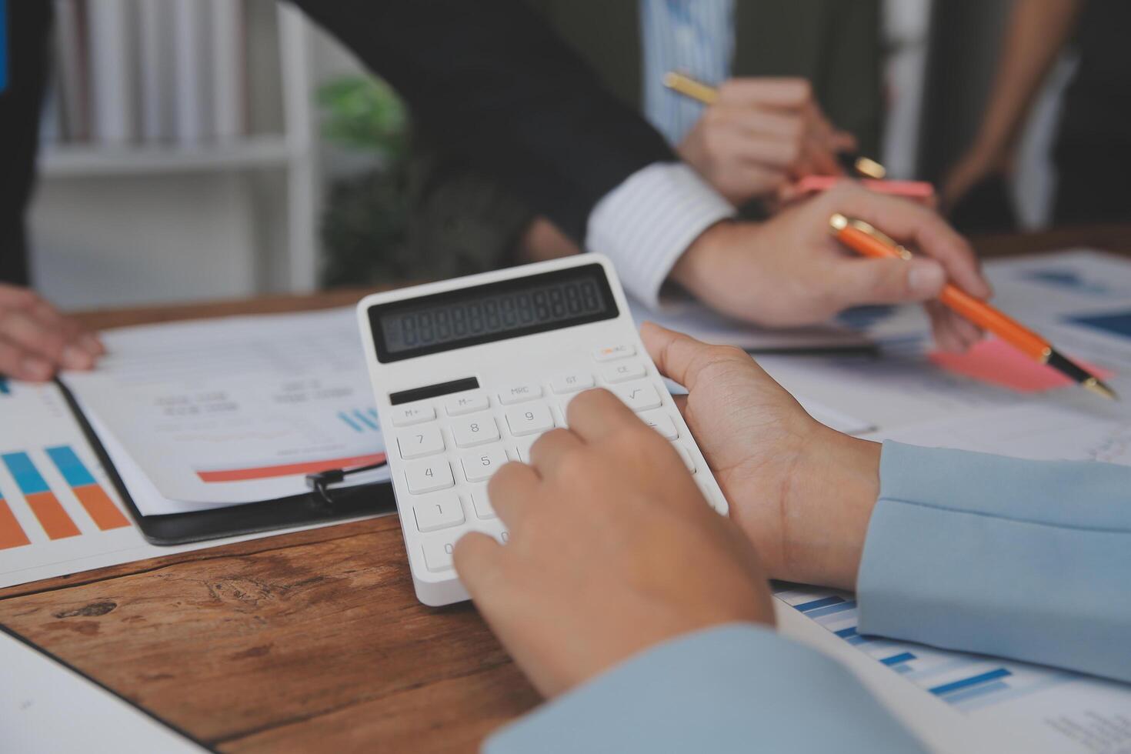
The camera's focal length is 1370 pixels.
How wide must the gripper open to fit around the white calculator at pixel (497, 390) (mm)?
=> 118 millimeters.
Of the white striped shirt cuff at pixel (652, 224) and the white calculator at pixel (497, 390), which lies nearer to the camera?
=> The white calculator.
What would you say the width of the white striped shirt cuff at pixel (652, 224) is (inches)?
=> 2.6 inches.
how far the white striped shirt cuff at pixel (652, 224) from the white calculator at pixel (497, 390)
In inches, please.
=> 9.5 inches.
